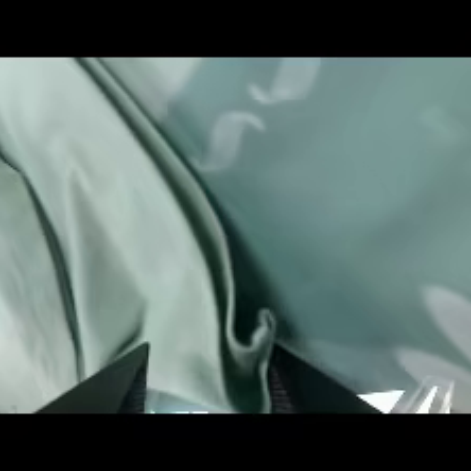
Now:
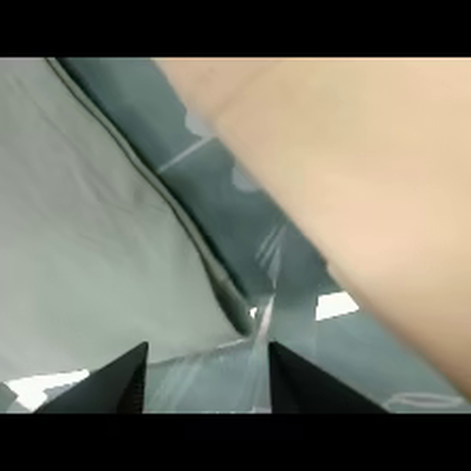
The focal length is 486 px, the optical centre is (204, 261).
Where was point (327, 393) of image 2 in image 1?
on the gripper
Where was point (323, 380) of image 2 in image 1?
on the gripper
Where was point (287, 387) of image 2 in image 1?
on the gripper
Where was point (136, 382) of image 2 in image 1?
on the gripper
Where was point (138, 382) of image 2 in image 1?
on the gripper
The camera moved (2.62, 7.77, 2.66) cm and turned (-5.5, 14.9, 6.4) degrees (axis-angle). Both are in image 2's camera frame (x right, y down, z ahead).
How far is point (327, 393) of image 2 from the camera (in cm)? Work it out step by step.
In image 1: it moves with the camera, so can't triangulate
Depth ~ 14.4 cm
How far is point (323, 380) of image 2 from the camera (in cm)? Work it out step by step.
In image 1: it moves with the camera, so can't triangulate
Depth ~ 15.4 cm
